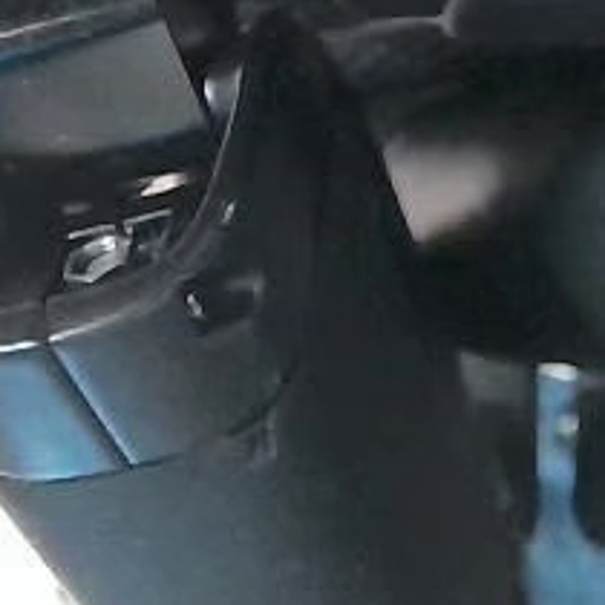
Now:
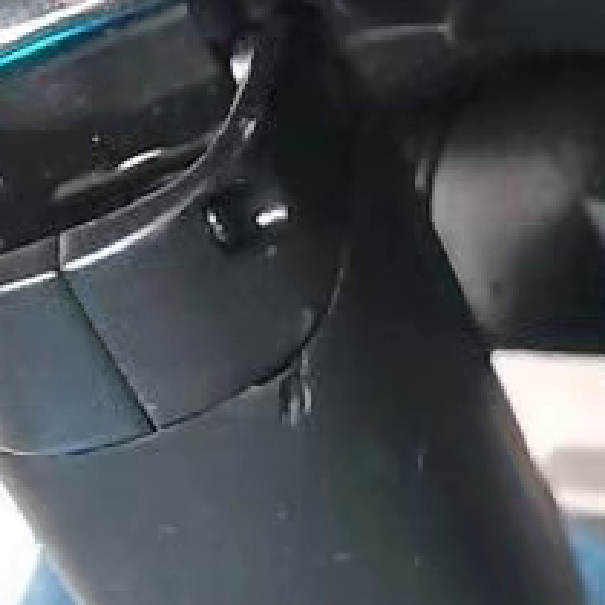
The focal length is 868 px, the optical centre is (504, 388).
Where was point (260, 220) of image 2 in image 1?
moved
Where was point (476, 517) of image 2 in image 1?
on the gripper
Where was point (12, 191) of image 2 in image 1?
on the gripper
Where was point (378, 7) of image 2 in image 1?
on the gripper
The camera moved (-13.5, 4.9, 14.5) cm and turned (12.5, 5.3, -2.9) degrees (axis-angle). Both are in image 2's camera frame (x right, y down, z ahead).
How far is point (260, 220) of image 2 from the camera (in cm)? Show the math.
In image 1: it moved, so can't triangulate
Depth ~ 6.1 cm
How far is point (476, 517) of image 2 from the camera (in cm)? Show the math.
In image 1: it moves with the camera, so can't triangulate
Depth ~ 8.1 cm
